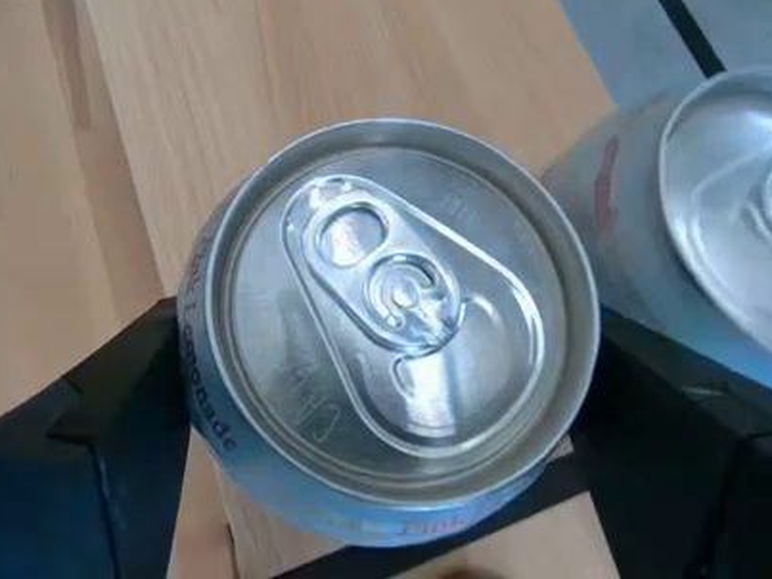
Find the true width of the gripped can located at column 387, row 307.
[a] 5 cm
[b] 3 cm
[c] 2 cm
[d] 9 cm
a
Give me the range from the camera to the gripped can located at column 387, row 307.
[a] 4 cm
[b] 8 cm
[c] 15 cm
b
